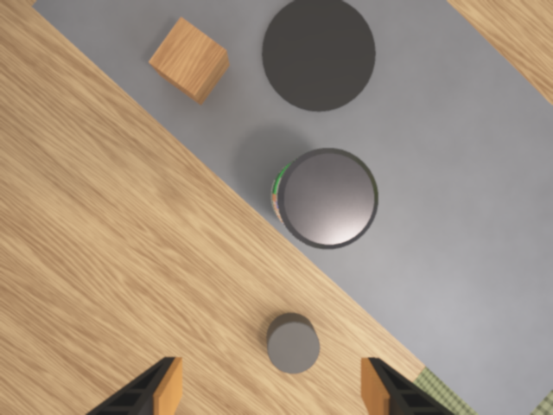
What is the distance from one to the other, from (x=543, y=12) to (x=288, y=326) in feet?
1.201

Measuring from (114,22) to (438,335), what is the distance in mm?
408

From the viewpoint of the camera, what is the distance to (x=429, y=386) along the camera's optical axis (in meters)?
0.945

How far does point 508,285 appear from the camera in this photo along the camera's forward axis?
421mm

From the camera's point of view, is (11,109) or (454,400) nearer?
(11,109)

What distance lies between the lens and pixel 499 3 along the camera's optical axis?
1.340ft

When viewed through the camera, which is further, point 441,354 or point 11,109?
point 441,354

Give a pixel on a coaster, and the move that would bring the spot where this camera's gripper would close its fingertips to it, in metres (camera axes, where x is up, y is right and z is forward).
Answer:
(318, 54), offset (0.187, 0.039, 0.262)

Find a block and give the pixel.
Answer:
(190, 60)

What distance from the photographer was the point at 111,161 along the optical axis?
39.8 cm

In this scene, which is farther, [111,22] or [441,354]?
[441,354]

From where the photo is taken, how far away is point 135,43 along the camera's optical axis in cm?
39.4

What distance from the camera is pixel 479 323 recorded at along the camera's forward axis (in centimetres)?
42.1

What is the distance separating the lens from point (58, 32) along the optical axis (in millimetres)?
391

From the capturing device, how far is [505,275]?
420mm

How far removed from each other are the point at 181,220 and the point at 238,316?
101mm

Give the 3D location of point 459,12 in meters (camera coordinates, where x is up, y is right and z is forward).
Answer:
(0.177, 0.166, 0.407)

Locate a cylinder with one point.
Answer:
(292, 343)

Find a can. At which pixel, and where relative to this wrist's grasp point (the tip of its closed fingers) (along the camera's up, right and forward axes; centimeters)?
(326, 198), offset (5.7, 3.3, 14.9)

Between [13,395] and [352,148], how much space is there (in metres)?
0.379

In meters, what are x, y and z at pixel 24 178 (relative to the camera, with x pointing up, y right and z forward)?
(0.026, -0.222, 0.395)
